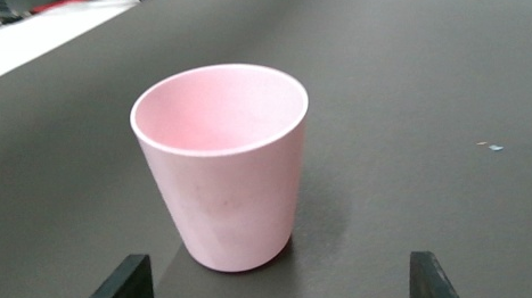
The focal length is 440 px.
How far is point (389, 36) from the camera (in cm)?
47.2
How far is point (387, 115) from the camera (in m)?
0.338
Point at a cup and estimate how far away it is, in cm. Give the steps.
Pixel: (220, 129)
Edge pixels: (200, 67), (280, 251)
Size in the image = √((280 - 200)² + (251 - 67)²) = 201 px
Actual size ≈ 10.0 cm
Depth = focal length · actual size / size in the image = 440 · 10.0 / 201 = 21.9 cm
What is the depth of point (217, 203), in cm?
18.1
